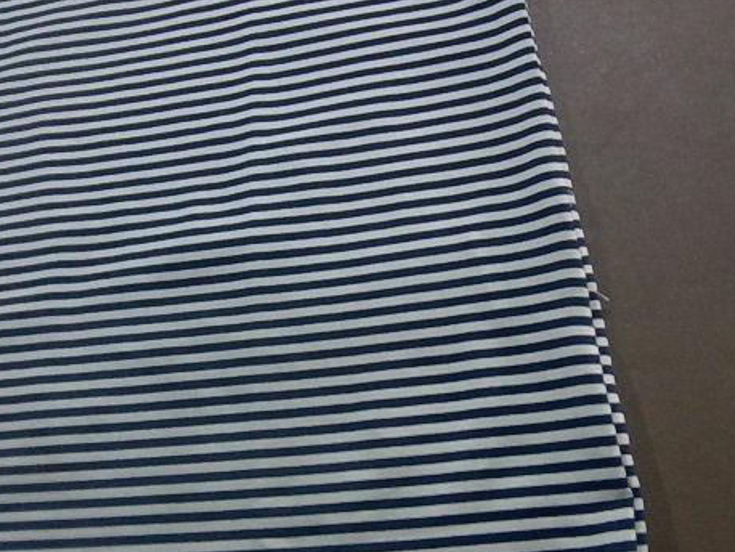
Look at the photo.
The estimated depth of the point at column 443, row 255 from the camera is 25 cm.
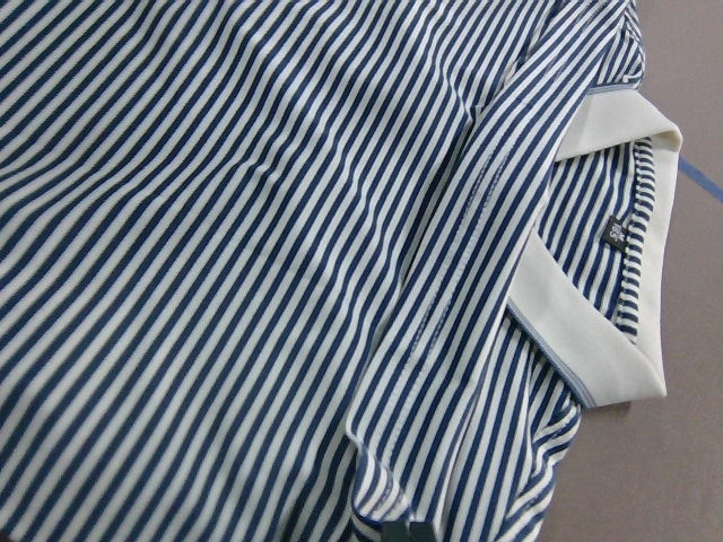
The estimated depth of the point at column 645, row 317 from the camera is 25 cm.
